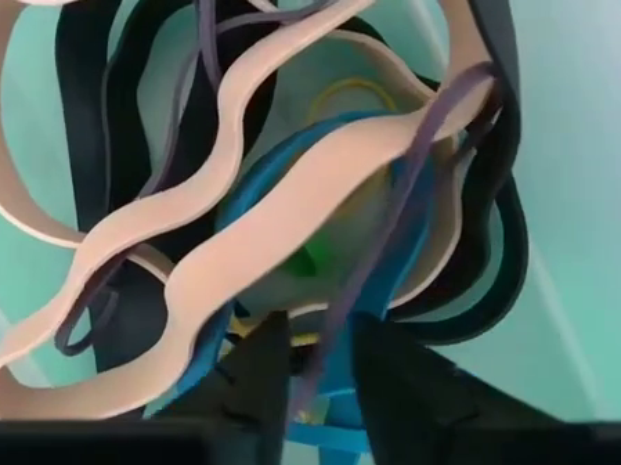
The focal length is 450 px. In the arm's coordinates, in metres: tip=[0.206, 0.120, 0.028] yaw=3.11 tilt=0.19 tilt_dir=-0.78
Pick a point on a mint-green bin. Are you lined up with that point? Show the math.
Mint-green bin: pixel (599, 348)
Spot straight below the gripper: (319, 312)
Error right in the image ≈ 0.087 m
Error up in the image ≈ -0.017 m
Image right, in the arm's axes = (cos(yaw), sin(yaw)) = (cos(3.11), sin(3.11)) = (-1.000, 0.032)
Image up, in the arm's axes = (-sin(yaw), cos(yaw)) = (-0.032, -1.000)
Move = error right × image right + error up × image up = 0.087 × (-1.000, 0.032) + (-0.017) × (-0.032, -1.000) = (-0.086, 0.020) m
New position = tip + move = (0.206, 0.120) + (-0.086, 0.020) = (0.120, 0.140) m
Distance to move = √((-0.086)² + 0.020²) = 0.088 m
Lined up (within 0.02 m)? 0.088 ≥ 0.02, so no
